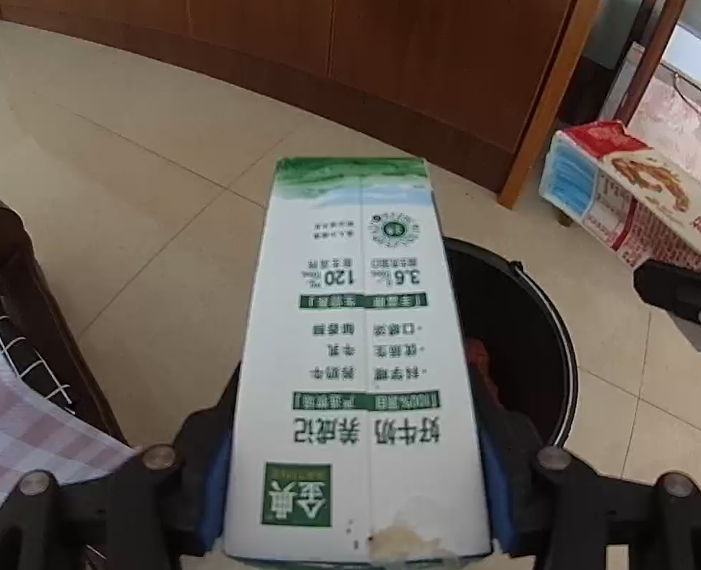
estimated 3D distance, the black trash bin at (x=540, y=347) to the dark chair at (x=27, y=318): 60.3 cm
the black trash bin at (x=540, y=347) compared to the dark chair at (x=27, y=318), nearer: the black trash bin
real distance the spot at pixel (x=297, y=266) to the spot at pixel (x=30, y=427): 10.2 cm
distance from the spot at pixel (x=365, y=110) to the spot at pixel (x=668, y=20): 57.6 cm
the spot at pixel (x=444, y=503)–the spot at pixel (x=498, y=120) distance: 71.2 cm
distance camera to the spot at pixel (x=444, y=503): 7.9 cm
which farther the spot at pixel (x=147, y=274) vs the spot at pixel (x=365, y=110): the spot at pixel (x=365, y=110)
